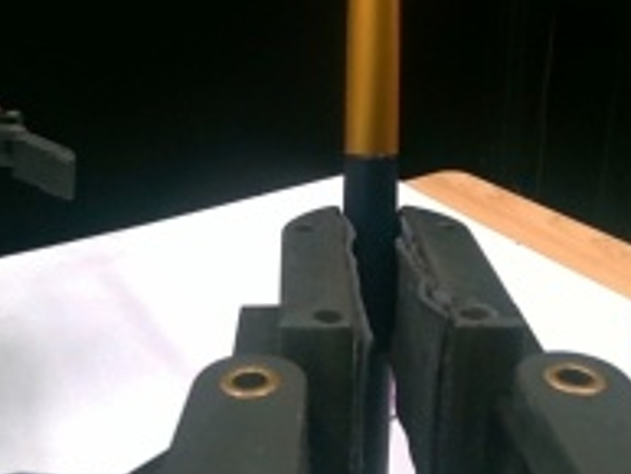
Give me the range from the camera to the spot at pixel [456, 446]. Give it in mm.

About 76 mm.

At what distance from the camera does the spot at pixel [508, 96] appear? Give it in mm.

1516 mm, roughly.

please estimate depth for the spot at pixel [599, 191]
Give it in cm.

The depth is 166.0 cm.

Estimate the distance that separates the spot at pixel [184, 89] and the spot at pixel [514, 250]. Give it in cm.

It comes to 77.7 cm.

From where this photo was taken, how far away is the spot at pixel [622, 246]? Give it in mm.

Maybe 569 mm.

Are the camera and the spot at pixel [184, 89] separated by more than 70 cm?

Yep.

